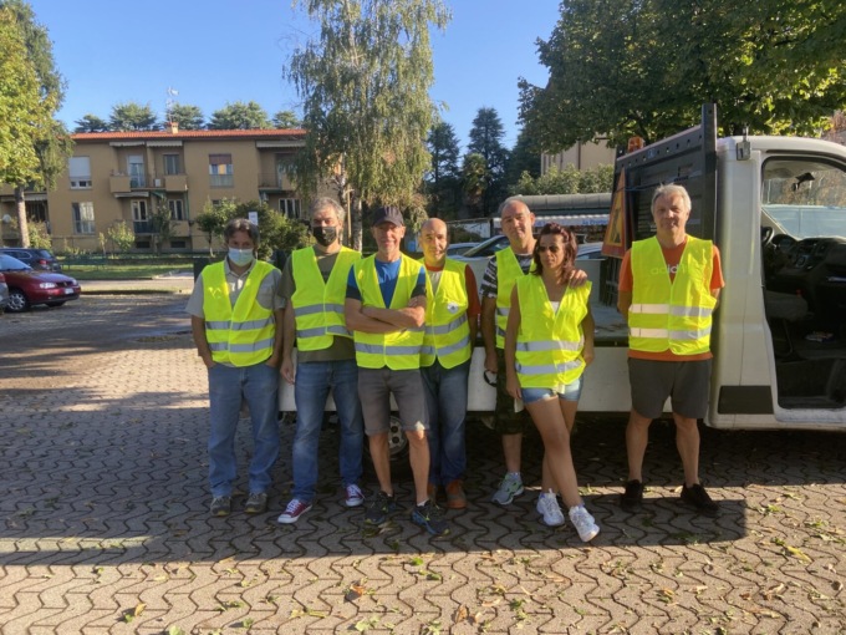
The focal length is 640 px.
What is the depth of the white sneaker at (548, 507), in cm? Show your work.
Edge pixels: (542, 492), (555, 526)
True size across the view: about 21.1 cm
Size in the image = sqrt((555 - 542)^2 + (526 - 492)^2) = 36 px
Depth = focal length * true size / size in the image = 640 * 21.1 / 36 = 375.1 cm
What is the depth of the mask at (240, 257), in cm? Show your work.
Edge pixels: (227, 256), (254, 256)
True size across the view: about 14.9 cm
Size in the image = 254 - 227 = 27 px
Depth = focal length * true size / size in the image = 640 * 14.9 / 27 = 353.2 cm
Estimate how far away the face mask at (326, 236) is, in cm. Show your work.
Edge pixels: (312, 234), (337, 234)
True size across the view: about 13.4 cm
Size in the image = 337 - 312 = 25 px
Depth = focal length * true size / size in the image = 640 * 13.4 / 25 = 343.0 cm
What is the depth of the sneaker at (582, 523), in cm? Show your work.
Edge pixels: (575, 506), (593, 539)
True size across the view: about 20.1 cm
Size in the image = sqrt((593 - 575)^2 + (539 - 506)^2) = 38 px
Depth = focal length * true size / size in the image = 640 * 20.1 / 38 = 338.5 cm
